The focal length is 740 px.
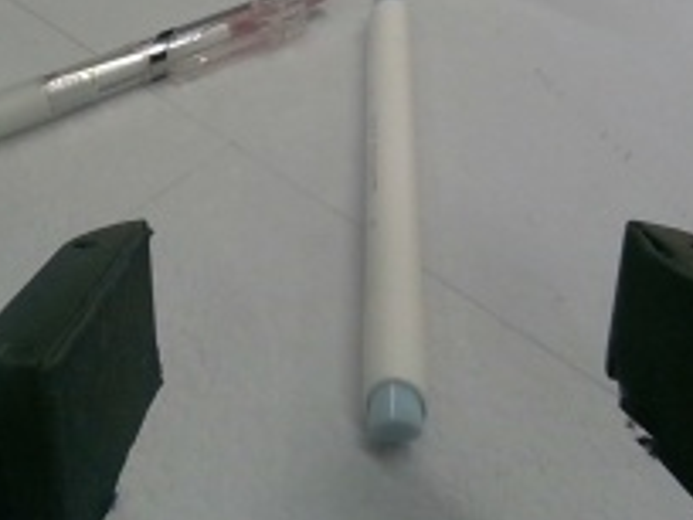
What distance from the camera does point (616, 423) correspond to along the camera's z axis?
153mm

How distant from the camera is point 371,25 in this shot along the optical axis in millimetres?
223

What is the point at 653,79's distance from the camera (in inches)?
8.98

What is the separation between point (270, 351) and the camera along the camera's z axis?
0.517 feet

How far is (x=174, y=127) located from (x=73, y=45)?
51 millimetres

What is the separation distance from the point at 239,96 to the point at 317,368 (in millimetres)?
91

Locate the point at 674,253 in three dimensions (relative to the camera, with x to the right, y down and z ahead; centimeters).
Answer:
(3.9, -0.1, 9.1)

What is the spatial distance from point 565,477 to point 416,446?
29 millimetres

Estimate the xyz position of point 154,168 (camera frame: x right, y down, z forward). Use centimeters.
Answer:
(-5.0, -2.4, 18.9)

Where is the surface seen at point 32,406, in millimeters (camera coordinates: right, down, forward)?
(-29, 13, 66)

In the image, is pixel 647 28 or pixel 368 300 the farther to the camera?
pixel 647 28

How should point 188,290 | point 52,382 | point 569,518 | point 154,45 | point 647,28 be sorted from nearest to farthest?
1. point 52,382
2. point 569,518
3. point 188,290
4. point 154,45
5. point 647,28

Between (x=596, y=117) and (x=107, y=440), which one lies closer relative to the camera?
(x=107, y=440)

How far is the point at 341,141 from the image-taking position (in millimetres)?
201

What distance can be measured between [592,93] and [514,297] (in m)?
0.084

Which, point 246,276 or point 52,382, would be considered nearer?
point 52,382

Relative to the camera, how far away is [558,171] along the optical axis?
199mm

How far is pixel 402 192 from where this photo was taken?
17.9 centimetres

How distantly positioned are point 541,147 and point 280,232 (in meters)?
0.078

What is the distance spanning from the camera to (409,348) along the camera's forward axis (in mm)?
148

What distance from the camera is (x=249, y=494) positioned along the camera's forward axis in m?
0.138

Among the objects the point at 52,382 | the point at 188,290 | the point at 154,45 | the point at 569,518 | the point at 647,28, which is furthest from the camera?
the point at 647,28

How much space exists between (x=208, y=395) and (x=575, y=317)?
3.27 inches
